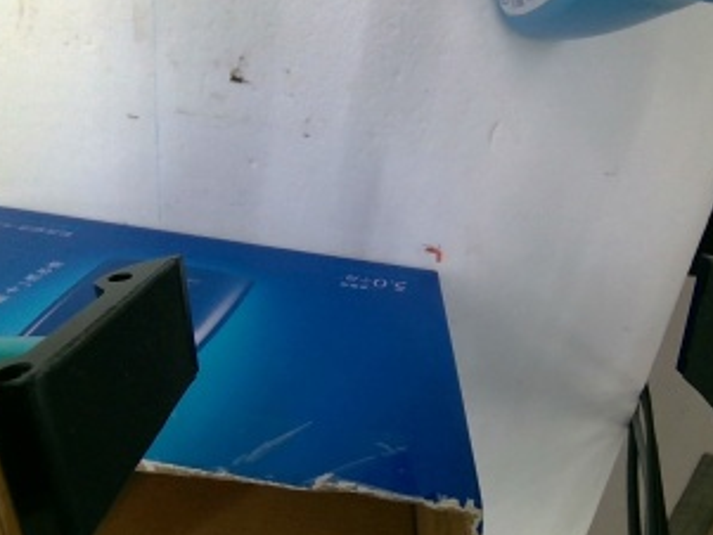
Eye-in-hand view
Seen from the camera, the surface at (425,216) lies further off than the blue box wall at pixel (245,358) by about 9.1 centimetres.
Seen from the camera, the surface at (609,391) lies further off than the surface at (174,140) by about 4.0 centimetres.
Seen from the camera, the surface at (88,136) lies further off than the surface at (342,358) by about 7.9 centimetres.
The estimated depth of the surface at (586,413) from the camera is 31.6 centimetres.
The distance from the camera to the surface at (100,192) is 28.2 centimetres.
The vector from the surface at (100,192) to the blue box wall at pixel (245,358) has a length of 15.5 centimetres.
